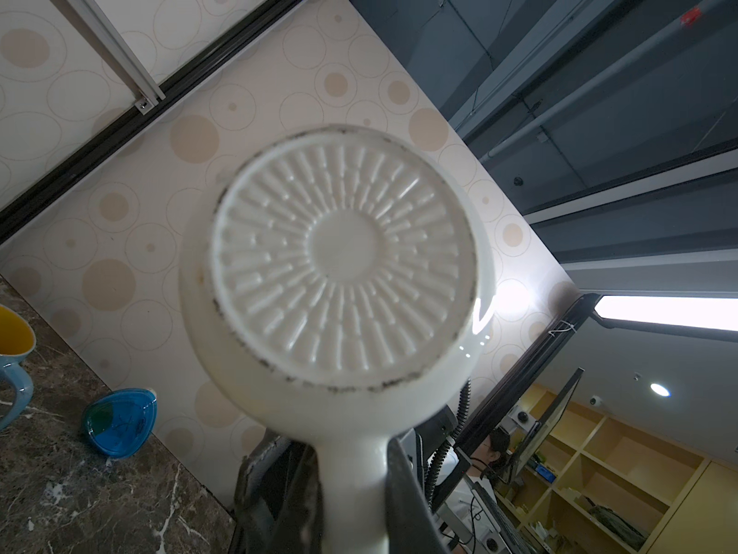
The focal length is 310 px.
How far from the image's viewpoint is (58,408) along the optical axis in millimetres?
443

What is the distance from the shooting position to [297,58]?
73.2 centimetres

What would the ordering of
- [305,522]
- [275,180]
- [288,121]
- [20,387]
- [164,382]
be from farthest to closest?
[288,121] → [164,382] → [20,387] → [275,180] → [305,522]

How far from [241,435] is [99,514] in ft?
0.964

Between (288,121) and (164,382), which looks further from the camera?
(288,121)

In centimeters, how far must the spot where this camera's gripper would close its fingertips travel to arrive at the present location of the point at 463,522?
83.8

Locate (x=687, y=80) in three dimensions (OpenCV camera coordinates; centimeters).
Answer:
(192.3, -111.0, 199.9)

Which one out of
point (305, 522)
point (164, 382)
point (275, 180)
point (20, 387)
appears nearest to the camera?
point (305, 522)

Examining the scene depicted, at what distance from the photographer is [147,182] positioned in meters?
0.654

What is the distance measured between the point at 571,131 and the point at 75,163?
126.30 inches

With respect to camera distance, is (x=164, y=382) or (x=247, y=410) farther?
(x=164, y=382)

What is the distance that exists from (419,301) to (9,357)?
0.463 meters

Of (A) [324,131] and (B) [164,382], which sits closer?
(A) [324,131]

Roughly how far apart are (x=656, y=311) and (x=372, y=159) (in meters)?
0.817

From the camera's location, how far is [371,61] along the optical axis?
77.0 cm

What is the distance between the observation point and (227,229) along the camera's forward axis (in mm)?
78

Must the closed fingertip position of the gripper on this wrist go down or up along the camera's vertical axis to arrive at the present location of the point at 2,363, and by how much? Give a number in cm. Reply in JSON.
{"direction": "down", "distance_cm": 3.5}

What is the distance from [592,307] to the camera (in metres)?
0.808

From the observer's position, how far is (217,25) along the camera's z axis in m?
0.641

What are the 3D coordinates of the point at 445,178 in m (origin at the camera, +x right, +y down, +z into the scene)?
(0.022, -0.027, 0.094)

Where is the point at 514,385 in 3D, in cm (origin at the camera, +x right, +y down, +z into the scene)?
(35.5, 25.0, 78.6)

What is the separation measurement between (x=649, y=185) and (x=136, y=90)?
2.218m

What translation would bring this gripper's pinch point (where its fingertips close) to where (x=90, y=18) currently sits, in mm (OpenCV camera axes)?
(-406, -408, 339)

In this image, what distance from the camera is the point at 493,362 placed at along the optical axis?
81.0 centimetres

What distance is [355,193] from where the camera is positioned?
0.089m

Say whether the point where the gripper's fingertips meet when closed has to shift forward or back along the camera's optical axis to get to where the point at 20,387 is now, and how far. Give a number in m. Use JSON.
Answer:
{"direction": "forward", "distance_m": 0.217}

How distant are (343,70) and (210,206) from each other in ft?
2.668
